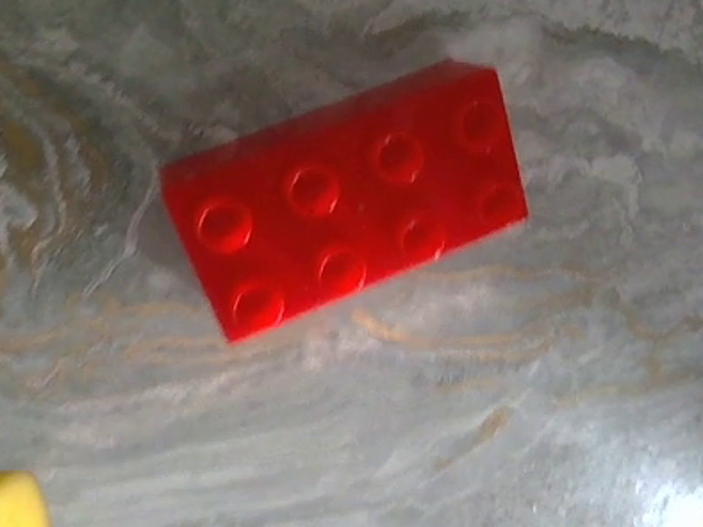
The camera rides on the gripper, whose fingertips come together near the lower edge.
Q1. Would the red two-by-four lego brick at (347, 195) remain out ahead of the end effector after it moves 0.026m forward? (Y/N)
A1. Y.

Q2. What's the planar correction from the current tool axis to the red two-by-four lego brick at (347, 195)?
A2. Left 0.004m, up 0.027m.

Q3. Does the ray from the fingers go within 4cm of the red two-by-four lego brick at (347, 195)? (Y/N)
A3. Y.

